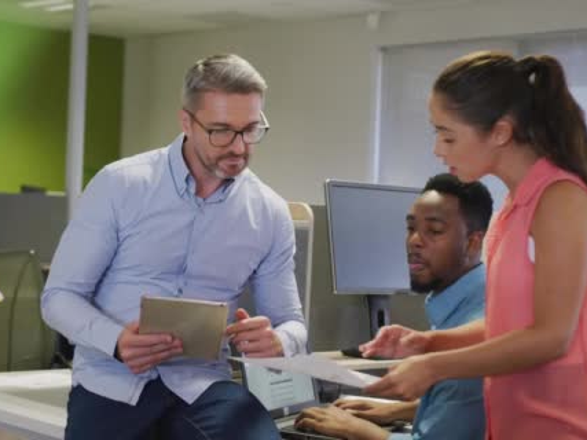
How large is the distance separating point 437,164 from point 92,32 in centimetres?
405

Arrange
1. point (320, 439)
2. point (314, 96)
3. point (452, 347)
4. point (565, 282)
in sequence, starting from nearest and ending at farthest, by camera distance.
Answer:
point (565, 282), point (452, 347), point (320, 439), point (314, 96)

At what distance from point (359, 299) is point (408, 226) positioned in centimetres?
84

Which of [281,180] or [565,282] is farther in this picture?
[281,180]

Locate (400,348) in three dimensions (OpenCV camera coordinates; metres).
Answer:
(0.18, 0.22, 1.92)

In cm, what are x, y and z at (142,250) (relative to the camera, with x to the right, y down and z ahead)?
(-26, 5, 195)

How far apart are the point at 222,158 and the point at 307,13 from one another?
7.94 meters

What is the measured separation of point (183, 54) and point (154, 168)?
942 cm

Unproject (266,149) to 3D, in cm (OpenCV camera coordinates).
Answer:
(-25, -65, 1056)

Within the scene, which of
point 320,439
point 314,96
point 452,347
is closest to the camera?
point 452,347

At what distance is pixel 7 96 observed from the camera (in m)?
10.9

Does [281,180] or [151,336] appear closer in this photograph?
[151,336]

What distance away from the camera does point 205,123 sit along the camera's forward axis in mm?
1977

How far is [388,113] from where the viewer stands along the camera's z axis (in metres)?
9.60

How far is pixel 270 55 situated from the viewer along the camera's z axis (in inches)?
413

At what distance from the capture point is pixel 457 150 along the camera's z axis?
1.73 m

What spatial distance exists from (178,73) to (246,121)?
9.52 meters

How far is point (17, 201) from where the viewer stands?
6792 millimetres

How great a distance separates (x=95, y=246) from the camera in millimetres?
1928

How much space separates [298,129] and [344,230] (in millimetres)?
7277

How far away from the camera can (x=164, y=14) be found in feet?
33.0

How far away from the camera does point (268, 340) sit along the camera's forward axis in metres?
1.94

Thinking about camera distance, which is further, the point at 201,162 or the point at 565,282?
the point at 201,162
